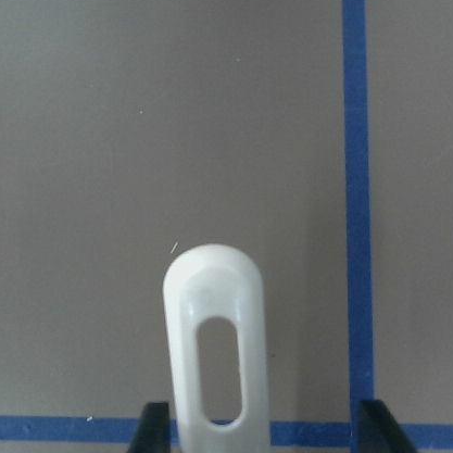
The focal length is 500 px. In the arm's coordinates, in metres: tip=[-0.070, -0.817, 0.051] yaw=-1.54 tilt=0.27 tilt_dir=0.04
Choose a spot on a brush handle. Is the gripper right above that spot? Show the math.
Brush handle: pixel (215, 365)
Spot straight below the gripper: (259, 413)
Offset right in the picture ≈ -0.016 m
Offset up in the picture ≈ 0.018 m
Picture right, in the arm's axes = (cos(yaw), sin(yaw)) = (cos(-1.54), sin(-1.54)) = (0.031, -1.000)
Picture up, in the arm's axes = (-sin(yaw), cos(yaw)) = (1.000, 0.031)
Move = offset right · picture right + offset up · picture up = -0.016 · (0.031, -1.000) + 0.018 · (1.000, 0.031) = (0.018, 0.017) m
New position = tip + move = (-0.070, -0.817) + (0.018, 0.017) = (-0.052, -0.800) m
Distance to move = √(0.018² + 0.017²) = 0.025 m
Lined up (within 0.02 m)? 0.025 ≥ 0.02, so no
